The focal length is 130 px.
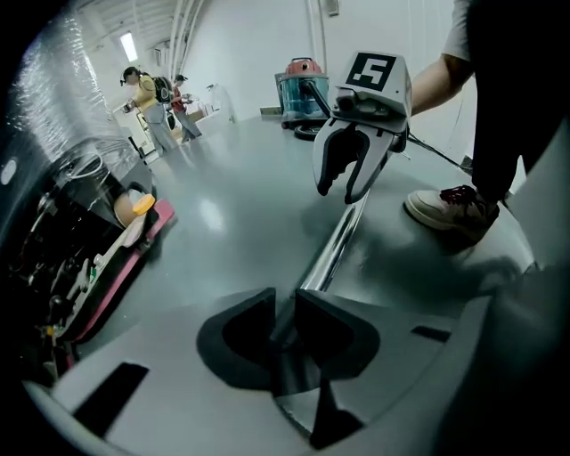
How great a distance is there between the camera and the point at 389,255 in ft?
0.691

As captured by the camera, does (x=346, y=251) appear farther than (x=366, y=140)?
Yes

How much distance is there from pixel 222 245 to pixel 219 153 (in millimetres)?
627

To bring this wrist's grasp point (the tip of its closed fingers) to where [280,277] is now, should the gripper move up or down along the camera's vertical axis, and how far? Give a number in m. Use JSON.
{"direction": "down", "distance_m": 0.034}

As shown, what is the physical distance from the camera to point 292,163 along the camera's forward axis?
45.4 cm

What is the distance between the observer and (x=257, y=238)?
0.878 feet

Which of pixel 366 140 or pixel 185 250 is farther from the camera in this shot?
pixel 185 250

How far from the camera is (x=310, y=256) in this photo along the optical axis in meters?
0.230

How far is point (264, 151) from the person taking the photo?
1.839 ft

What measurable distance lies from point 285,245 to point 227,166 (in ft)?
1.473

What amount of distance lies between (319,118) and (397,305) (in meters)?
0.935

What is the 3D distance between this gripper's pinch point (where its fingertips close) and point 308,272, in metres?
0.110

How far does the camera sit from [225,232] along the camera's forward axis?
0.287 m

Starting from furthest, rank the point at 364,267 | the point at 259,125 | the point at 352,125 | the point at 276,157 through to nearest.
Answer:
1. the point at 259,125
2. the point at 276,157
3. the point at 364,267
4. the point at 352,125

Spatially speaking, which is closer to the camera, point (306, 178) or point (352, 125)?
point (352, 125)

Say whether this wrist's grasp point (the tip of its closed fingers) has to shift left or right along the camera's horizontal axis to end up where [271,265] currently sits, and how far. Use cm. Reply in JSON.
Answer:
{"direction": "left", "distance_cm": 3.3}

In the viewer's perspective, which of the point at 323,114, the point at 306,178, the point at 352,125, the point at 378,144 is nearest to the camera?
the point at 378,144

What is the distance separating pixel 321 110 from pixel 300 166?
0.650 metres

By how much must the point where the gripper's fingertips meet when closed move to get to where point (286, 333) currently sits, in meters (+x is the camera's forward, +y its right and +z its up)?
(0.048, -0.007, -0.100)

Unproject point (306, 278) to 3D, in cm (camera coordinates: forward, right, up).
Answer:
(20.6, 3.4, -8.7)

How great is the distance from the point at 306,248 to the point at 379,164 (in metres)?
0.174

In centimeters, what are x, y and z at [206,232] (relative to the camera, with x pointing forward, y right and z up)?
(29.2, -18.9, -2.1)

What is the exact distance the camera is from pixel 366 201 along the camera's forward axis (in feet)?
0.998

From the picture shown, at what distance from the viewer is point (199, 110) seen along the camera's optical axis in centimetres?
225.8

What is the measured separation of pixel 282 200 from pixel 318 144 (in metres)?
0.173

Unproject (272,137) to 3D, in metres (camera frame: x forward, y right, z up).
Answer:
(0.696, -0.073, 0.500)

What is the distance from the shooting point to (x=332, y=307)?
70 millimetres
